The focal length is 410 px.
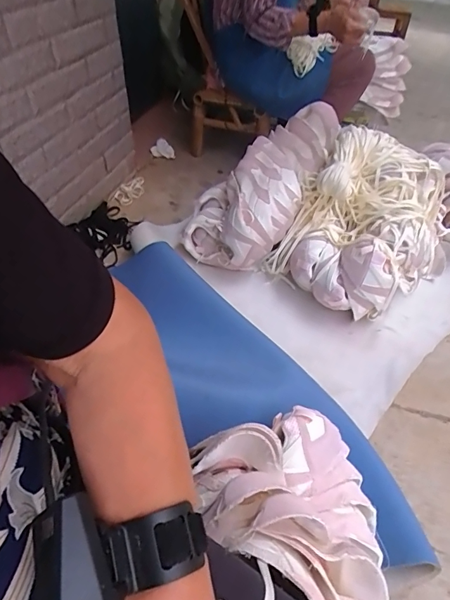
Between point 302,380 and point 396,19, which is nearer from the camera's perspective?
point 302,380

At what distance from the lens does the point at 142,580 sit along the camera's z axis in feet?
0.739

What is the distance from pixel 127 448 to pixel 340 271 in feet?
2.517

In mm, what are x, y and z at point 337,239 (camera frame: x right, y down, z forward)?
(275, -148, 1005)

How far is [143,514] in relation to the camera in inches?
9.29

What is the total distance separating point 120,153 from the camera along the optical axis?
4.151 ft

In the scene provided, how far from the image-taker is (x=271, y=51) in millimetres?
1127

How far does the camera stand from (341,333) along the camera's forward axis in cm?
99.8

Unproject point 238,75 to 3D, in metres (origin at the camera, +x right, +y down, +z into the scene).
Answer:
(0.042, -0.685, 1.256)

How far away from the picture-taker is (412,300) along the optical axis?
41.54 inches

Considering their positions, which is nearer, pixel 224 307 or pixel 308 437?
pixel 308 437

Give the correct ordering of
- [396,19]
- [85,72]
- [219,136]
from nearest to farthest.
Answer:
[85,72], [219,136], [396,19]

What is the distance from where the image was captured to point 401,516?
0.634 m

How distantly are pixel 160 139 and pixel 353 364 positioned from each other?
105.6 cm

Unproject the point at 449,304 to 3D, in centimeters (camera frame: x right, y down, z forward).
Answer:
(55.9, 1.0, 102.2)

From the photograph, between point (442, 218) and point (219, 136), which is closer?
point (442, 218)

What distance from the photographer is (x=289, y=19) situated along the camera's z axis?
3.350ft

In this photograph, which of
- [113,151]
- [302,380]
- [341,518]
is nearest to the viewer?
[341,518]

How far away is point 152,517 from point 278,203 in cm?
84.8

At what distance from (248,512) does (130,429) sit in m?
0.243

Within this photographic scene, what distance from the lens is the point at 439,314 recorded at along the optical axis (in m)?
1.004

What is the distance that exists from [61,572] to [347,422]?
0.640 metres

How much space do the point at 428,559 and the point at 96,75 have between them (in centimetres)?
123.0
